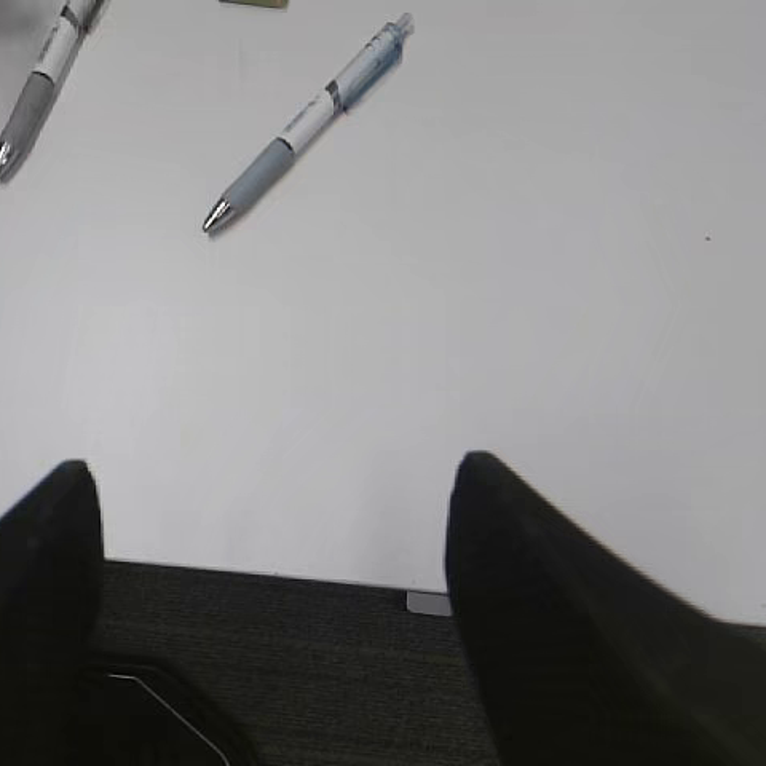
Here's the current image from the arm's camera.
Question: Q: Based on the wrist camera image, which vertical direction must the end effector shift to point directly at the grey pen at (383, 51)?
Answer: Up.

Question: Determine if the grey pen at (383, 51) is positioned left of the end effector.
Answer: No.

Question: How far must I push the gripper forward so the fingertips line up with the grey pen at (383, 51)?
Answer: Approximately 28.7 cm.

